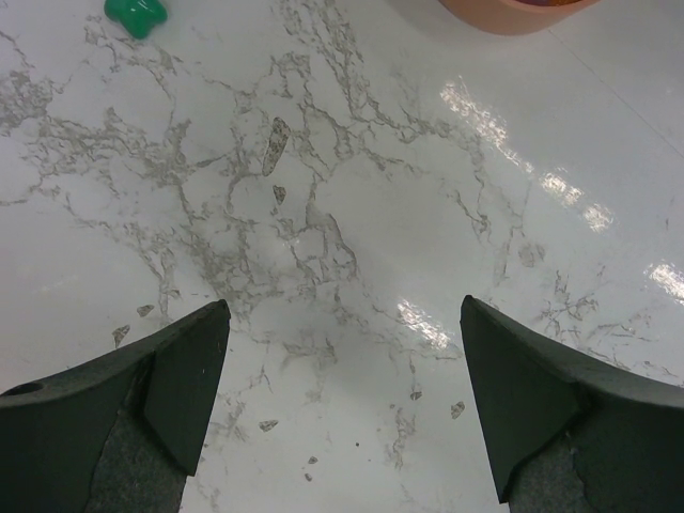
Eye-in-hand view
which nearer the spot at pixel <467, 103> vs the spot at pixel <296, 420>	the spot at pixel <467, 103>
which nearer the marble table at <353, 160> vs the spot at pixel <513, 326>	the spot at pixel <513, 326>
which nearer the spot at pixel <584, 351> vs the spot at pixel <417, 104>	the spot at pixel <417, 104>
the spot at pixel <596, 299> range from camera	21.4 cm
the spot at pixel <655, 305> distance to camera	21.5 cm
